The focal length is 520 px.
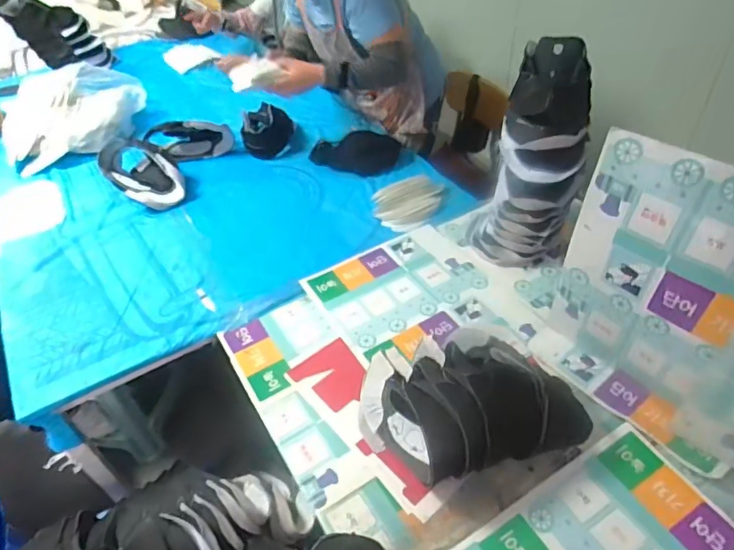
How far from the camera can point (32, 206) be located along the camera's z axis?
5.282ft

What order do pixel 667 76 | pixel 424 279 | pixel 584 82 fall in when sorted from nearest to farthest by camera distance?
pixel 584 82 → pixel 424 279 → pixel 667 76

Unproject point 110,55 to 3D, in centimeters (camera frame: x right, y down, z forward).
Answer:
(-118.9, -101.7, 241.3)

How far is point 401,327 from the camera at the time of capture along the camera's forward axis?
3.795ft

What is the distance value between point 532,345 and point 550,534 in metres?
0.378

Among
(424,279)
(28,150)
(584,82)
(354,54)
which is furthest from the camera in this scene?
(28,150)

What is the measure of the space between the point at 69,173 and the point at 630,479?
1.817 metres

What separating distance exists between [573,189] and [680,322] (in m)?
0.408

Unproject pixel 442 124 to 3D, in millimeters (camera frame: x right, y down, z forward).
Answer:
(313, -624, 2160)

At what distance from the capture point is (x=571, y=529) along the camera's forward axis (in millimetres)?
826

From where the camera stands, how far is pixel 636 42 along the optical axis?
6.980 feet

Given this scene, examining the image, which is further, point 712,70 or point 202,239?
point 712,70

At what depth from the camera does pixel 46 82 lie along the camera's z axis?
5.895ft

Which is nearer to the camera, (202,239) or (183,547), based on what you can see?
(183,547)

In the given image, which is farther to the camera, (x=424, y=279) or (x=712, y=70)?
(x=712, y=70)

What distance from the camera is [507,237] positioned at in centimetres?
124.4

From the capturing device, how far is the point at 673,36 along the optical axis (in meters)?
1.983

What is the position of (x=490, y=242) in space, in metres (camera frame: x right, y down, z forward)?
(0.304, -0.081, 1.286)

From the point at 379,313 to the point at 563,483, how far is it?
1.645 feet

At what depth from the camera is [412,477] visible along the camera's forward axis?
2.990ft

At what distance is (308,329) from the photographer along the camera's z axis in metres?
1.176

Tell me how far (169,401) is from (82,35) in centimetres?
167.6

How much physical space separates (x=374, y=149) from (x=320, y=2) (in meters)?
0.451
